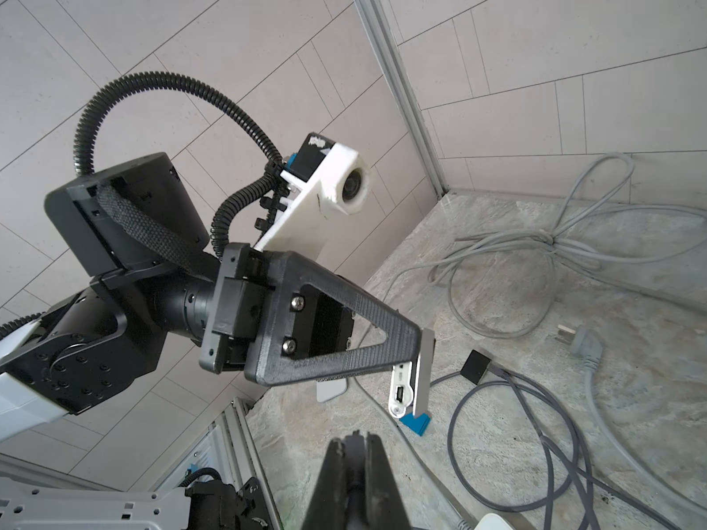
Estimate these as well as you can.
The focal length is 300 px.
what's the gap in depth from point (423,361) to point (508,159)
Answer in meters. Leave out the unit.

0.482

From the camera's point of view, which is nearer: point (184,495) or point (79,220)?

point (79,220)

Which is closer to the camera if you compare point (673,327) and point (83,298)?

point (83,298)

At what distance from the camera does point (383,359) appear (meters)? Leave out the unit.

0.141

